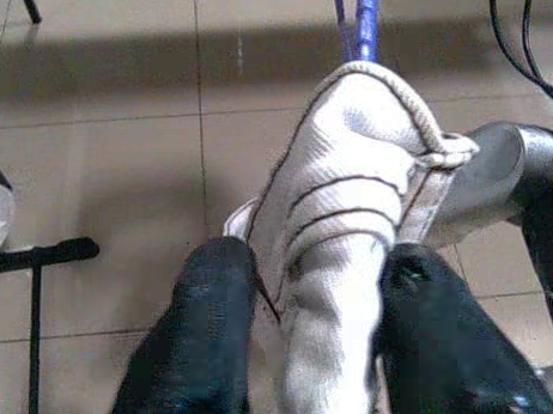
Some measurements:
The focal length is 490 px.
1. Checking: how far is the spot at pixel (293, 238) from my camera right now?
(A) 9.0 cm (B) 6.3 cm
(A) 9.0 cm
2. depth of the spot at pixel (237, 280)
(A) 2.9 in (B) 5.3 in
(A) 2.9 in
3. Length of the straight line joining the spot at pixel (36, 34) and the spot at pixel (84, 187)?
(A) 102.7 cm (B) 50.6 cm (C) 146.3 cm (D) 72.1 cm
(B) 50.6 cm
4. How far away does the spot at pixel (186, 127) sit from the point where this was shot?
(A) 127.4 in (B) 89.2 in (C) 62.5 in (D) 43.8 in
(D) 43.8 in
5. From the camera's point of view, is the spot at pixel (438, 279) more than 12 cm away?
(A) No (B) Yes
(A) No
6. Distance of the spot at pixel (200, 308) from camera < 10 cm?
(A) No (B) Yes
(B) Yes
